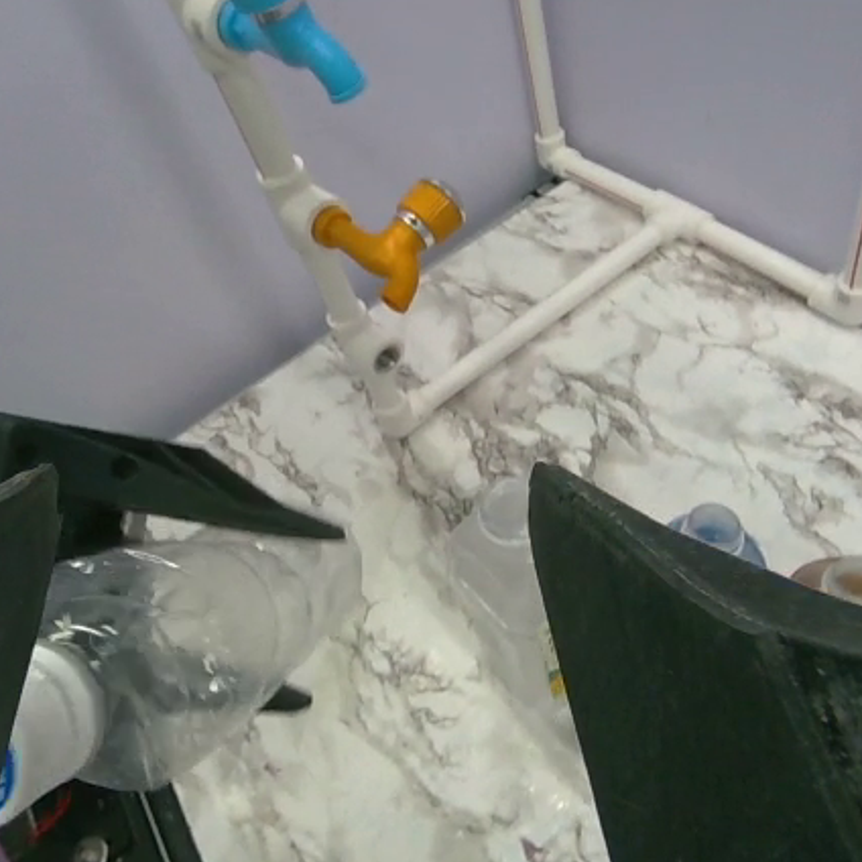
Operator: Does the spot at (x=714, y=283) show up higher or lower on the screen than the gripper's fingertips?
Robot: higher
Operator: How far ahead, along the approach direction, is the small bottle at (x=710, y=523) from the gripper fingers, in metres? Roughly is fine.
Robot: ~0.13 m
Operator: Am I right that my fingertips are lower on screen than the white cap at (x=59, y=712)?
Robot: no
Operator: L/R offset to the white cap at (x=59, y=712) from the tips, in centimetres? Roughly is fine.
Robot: 5 cm to the left
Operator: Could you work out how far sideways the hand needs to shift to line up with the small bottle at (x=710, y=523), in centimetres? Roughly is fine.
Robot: 22 cm to the right
